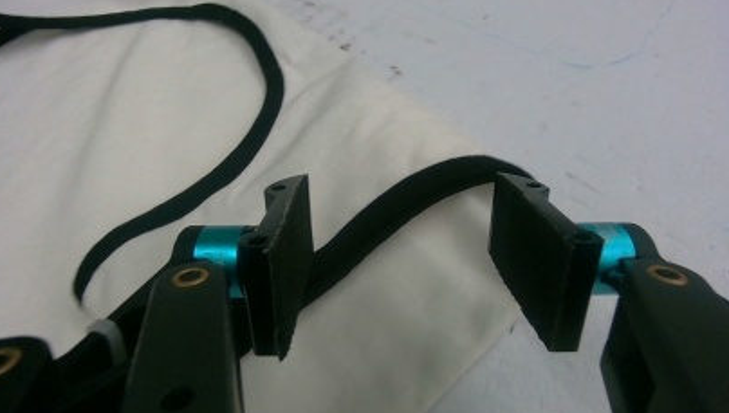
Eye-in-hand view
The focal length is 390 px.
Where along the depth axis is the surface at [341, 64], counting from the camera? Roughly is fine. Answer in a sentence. The image puts the surface at [341, 64] at a depth of 197 mm.
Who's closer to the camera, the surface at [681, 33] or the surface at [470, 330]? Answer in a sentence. Comparing the surface at [681, 33] and the surface at [470, 330], the smaller distance from the camera belongs to the surface at [470, 330].
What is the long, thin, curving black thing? A black strap or cord
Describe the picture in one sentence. An open black robot gripper with teal accents hovers over a curving black strap or cord on a cream cloth, which lies on a pale surface.
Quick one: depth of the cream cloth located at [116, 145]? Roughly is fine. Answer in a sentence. The distance from the camera to the cream cloth located at [116, 145] comes out to 169 mm.
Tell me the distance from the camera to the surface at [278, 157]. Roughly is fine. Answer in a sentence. The z-distance from the camera to the surface at [278, 157] is 162 mm.
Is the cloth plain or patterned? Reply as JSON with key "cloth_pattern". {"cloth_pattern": "plain"}
